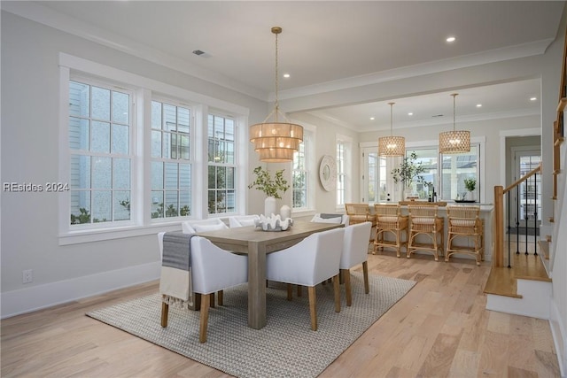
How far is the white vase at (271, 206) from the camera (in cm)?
387.1
